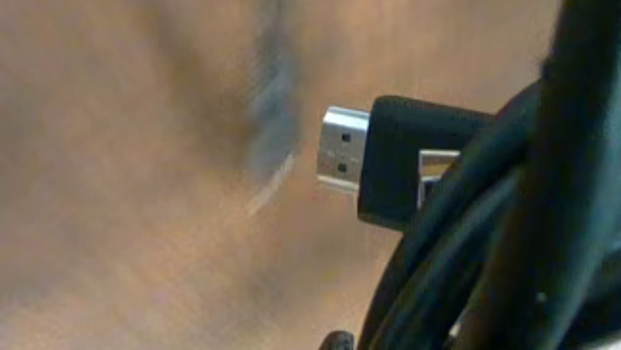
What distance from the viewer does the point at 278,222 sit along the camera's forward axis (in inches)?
7.44

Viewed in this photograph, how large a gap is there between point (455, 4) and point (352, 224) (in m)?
0.074

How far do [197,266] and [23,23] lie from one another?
82 mm

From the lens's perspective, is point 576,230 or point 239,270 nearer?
point 576,230

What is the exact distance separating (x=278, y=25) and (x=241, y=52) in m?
0.013

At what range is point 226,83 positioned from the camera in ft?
0.603

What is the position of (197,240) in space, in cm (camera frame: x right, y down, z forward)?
(-3.2, 1.9, 18.9)

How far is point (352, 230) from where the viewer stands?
19.0 cm

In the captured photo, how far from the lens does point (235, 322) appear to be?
0.192m

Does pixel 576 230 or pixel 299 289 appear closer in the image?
pixel 576 230

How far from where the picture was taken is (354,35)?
0.183 m

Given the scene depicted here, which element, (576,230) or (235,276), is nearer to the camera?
(576,230)

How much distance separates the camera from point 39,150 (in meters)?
0.185

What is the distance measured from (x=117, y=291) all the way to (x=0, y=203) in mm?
40

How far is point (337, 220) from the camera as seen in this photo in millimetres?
189

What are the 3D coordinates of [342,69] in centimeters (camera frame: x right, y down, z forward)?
(1.0, -3.1, 18.4)

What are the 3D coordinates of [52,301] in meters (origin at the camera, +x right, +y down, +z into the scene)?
(-0.072, 0.036, 0.190)

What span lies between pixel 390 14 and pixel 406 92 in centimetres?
2.4

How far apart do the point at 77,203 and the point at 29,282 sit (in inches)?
1.02

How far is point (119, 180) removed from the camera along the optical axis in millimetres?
187

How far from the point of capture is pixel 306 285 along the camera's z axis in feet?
0.629
